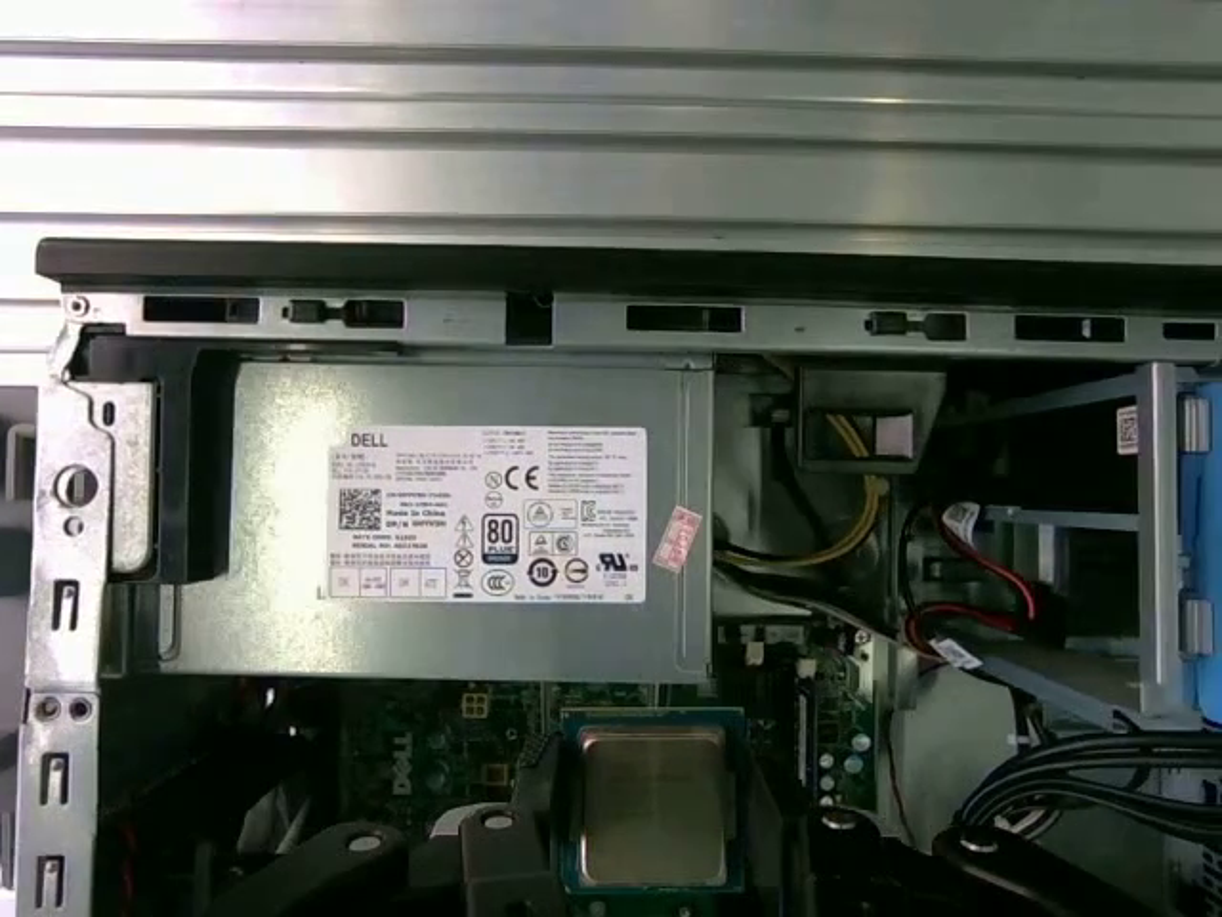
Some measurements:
Input: Before the grasp: does the silver power supply fit within a 7.6cm grip aperture? Reply YES or NO.
Output: NO
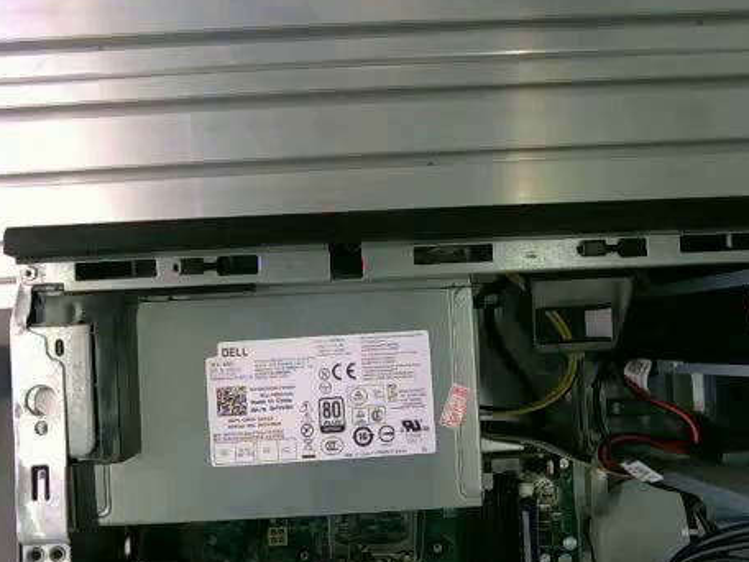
Input: Before the grasp: does the power supply fit within a 9.7cm grip aperture? Reply YES or NO.
Output: YES
